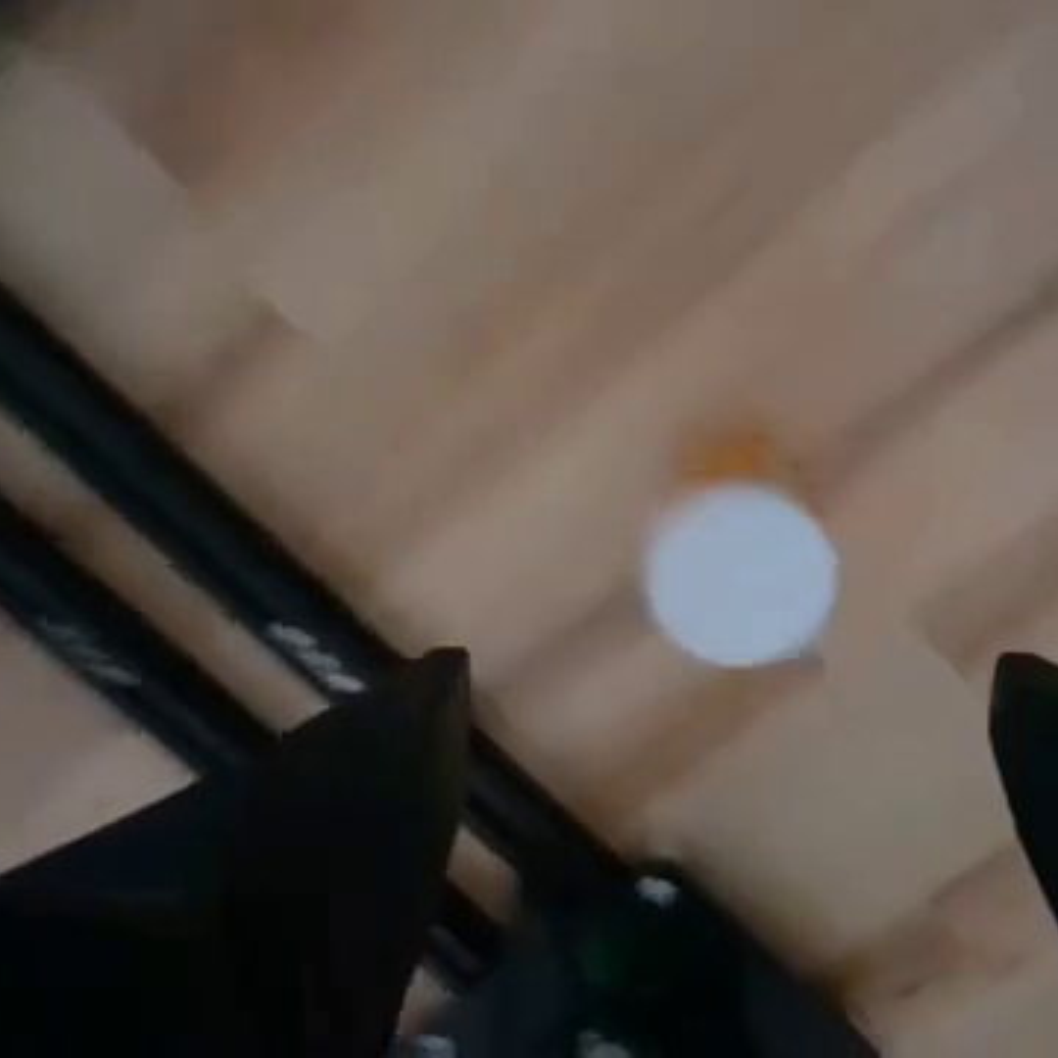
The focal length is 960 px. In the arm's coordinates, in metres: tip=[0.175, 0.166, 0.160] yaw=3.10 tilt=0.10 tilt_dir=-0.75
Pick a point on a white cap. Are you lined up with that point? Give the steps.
White cap: at (739, 556)
Spot straight below the gripper: (749, 487)
Error right in the picture: about -0.002 m
Error up in the picture: about -0.016 m
Picture right, in the arm's axes = (cos(yaw), sin(yaw)) = (cos(3.10), sin(3.10)) = (-0.999, 0.042)
Picture up, in the arm's axes = (-sin(yaw), cos(yaw)) = (-0.042, -0.999)
Move = error right * picture right + error up * picture up = -0.002 * (-0.999, 0.042) + (-0.016) * (-0.042, -0.999) = (0.003, 0.016) m
New position = tip + move = (0.175, 0.166) + (0.003, 0.016) = (0.178, 0.182) m
Distance to move = sqrt(0.003^2 + 0.016^2) = 0.016 m
Lined up (within 0.02 m)? 0.016 < 0.02, so yes
